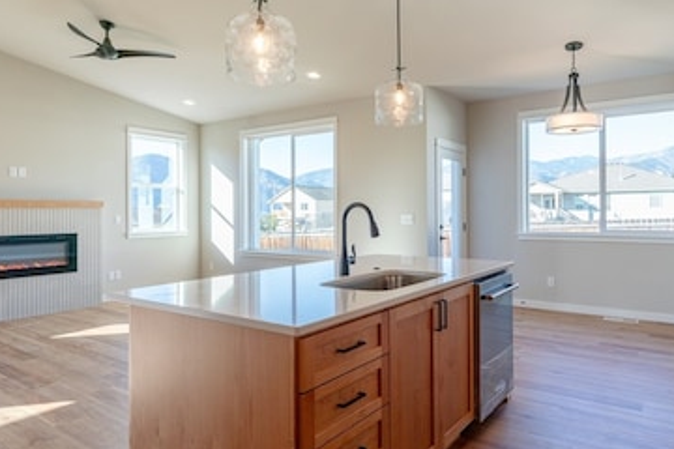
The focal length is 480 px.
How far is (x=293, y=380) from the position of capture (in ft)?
4.82

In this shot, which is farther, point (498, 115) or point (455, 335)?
point (498, 115)

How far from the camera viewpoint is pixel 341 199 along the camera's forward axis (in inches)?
248

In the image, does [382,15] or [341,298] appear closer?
[341,298]

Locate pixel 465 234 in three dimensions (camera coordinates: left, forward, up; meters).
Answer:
(-1.71, 6.22, -0.12)

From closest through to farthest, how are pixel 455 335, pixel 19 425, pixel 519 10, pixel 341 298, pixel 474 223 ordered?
pixel 341 298
pixel 455 335
pixel 19 425
pixel 519 10
pixel 474 223

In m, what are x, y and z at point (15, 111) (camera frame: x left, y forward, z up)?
(3.88, 5.87, 1.39)

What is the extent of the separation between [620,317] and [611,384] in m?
2.18

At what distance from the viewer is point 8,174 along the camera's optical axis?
5.83 meters

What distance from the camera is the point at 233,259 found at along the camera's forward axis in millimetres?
7598

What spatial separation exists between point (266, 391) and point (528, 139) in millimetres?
5232

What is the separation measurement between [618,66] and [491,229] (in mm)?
2334

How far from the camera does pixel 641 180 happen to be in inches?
200

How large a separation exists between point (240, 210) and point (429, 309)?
5.63 meters

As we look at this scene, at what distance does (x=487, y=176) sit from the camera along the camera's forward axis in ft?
19.9

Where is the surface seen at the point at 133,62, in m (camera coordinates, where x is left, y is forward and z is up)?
(2.41, 5.70, 1.95)

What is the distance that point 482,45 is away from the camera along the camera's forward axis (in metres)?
4.35

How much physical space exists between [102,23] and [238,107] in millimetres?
2366

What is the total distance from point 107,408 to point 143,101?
509 cm

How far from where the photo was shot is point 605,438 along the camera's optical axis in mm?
2622

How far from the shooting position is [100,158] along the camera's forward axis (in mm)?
6688

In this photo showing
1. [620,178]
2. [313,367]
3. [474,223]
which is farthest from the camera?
[474,223]
